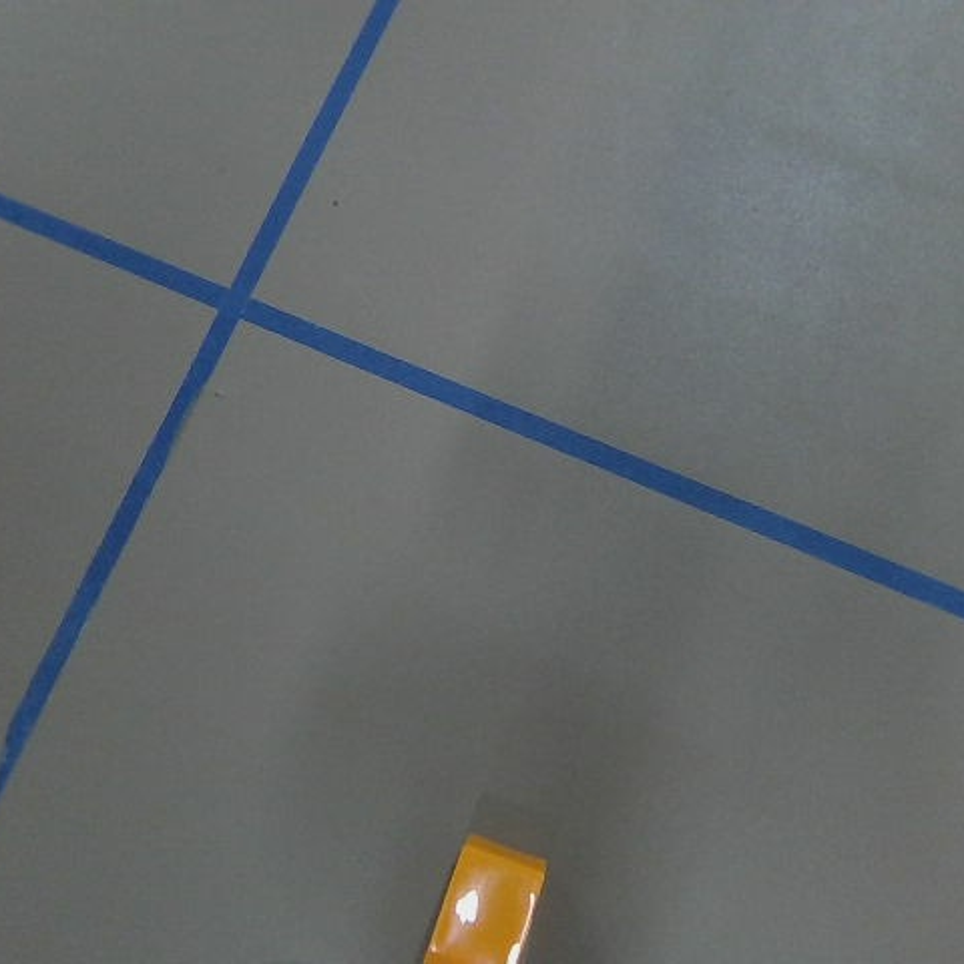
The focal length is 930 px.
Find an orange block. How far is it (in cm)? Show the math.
Location: (487, 914)
Opposite edges: (446, 897), (528, 925)
Span in the image = √((528 - 446)² + (925 - 897)²) = 87 px
True span ≈ 3.0 cm
Distance = focal length · true span / span in the image = 930 · 3.0 / 87 = 32.1 cm
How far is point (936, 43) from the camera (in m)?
0.394
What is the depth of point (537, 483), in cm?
37.4
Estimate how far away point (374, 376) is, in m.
0.386
